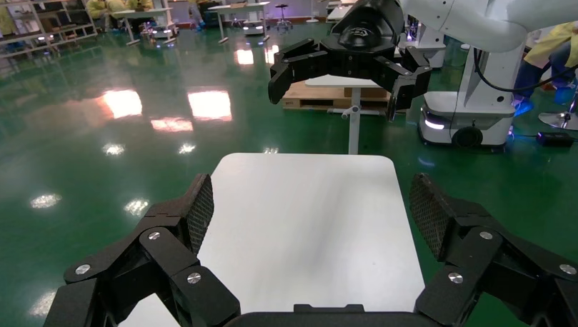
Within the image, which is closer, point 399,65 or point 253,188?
point 399,65

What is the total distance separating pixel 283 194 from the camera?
0.820 m

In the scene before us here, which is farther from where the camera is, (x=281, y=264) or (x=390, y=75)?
(x=281, y=264)

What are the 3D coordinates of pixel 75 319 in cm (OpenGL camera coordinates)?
(-5.3, -3.9, -7.6)

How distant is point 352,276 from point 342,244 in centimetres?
8.3

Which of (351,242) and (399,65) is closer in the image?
(399,65)

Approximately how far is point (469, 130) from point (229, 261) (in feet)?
6.416

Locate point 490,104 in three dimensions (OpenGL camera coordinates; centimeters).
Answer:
(124.8, 36.5, -192.5)

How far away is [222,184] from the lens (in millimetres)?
844

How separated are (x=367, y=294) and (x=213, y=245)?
0.328 meters

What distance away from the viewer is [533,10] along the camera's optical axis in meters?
0.449

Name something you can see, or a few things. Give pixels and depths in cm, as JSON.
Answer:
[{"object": "table", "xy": [311, 213], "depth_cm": 76.4}]

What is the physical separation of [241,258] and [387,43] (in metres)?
0.495

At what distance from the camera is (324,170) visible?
36.25 inches

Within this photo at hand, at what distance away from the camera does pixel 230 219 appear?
73.2 cm

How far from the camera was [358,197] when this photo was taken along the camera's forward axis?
32.42 inches

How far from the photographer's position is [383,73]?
28.4 centimetres

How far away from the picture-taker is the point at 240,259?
25.06 inches
